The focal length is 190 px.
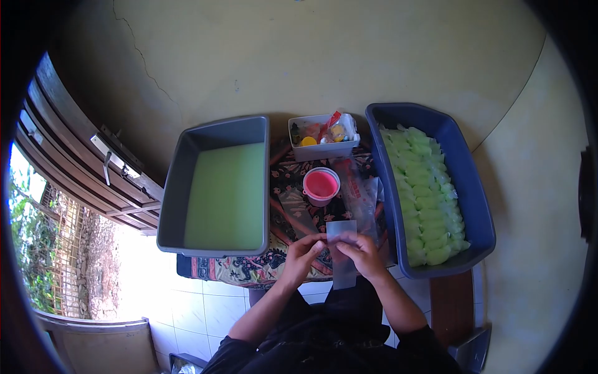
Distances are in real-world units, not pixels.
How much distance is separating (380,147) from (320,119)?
0.722ft

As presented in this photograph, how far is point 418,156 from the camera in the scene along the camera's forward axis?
510mm

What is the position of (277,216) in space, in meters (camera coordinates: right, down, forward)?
(-0.064, 0.058, 0.507)

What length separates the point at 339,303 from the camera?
54.3 centimetres

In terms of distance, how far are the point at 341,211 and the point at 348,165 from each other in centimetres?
15.0

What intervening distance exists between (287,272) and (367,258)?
0.159m

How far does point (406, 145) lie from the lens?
52.7 centimetres

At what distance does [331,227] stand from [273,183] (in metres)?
0.249

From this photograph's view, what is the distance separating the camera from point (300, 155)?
0.539m

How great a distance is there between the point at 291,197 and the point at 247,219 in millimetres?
135

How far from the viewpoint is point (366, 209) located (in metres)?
0.498

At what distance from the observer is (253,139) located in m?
0.574

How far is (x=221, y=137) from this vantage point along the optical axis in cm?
55.5

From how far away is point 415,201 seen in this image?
44.5 cm

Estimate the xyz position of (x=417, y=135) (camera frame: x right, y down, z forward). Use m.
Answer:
(0.390, -0.199, 0.538)

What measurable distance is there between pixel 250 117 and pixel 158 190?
0.485 meters

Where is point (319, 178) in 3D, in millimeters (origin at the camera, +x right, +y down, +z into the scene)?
(43, -40, 479)

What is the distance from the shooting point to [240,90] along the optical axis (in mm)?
434
